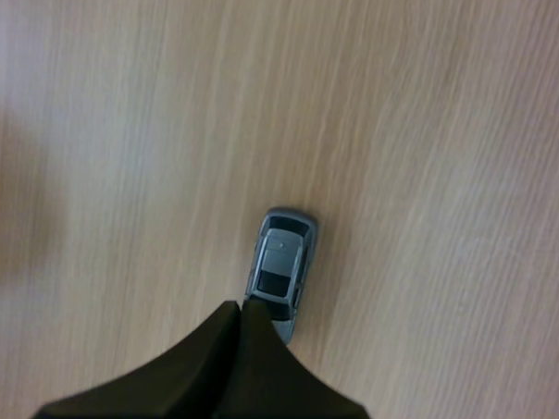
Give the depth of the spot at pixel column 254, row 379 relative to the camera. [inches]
2.6
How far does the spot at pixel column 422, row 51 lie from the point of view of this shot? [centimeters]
15.1
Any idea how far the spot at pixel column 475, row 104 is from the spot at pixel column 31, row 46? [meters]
0.201
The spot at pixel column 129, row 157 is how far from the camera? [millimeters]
171
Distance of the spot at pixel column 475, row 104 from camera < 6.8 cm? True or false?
False
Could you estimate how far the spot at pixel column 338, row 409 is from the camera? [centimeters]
5.2
